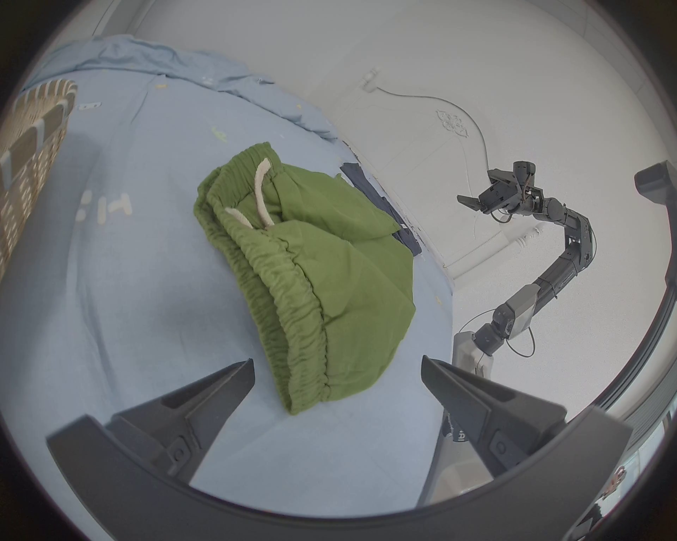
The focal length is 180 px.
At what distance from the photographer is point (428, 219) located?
90.0 cm

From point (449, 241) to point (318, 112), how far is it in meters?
0.913

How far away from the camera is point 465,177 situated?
749 millimetres

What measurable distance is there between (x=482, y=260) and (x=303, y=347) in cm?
102.2

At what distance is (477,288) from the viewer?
75.8cm

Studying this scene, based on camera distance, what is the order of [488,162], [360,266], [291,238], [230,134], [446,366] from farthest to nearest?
[488,162]
[230,134]
[360,266]
[291,238]
[446,366]

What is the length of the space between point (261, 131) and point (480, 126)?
105.0cm

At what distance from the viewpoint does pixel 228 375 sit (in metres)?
0.064

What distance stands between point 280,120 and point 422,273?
680mm

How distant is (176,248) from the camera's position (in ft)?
0.359

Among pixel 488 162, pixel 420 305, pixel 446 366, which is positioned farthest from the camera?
pixel 488 162

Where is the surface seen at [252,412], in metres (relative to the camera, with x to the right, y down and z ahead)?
(-0.054, 0.090, 0.091)

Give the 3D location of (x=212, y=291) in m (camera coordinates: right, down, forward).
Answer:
(-0.092, 0.015, 0.117)

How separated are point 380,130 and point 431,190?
19.62 inches

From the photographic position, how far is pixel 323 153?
21.85 inches

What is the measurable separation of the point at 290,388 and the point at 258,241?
9.3 centimetres

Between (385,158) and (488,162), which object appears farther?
(385,158)

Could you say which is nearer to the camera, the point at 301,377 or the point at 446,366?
the point at 446,366

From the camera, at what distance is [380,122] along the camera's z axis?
920mm

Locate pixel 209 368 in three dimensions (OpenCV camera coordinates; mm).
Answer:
(-79, 60, 90)

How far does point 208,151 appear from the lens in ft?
0.604

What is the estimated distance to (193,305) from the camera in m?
0.102

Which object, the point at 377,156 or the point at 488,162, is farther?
the point at 377,156
